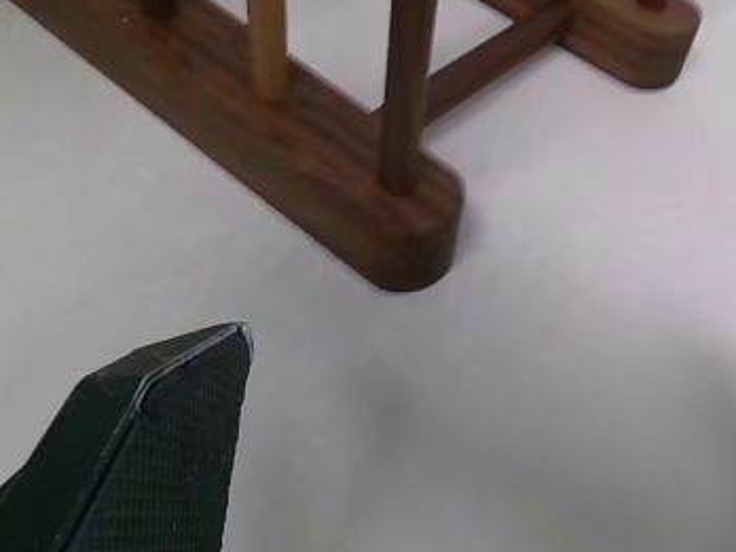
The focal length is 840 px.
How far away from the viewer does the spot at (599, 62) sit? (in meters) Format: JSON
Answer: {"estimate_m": 0.214}
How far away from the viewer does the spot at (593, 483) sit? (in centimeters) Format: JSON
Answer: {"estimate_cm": 13.4}
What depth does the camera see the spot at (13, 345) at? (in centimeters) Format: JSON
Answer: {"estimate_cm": 15.3}
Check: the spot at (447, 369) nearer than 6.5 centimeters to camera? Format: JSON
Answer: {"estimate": false}
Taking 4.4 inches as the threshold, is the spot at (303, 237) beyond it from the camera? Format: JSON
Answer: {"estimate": true}
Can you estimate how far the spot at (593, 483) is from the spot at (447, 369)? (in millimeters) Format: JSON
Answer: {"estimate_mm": 33}
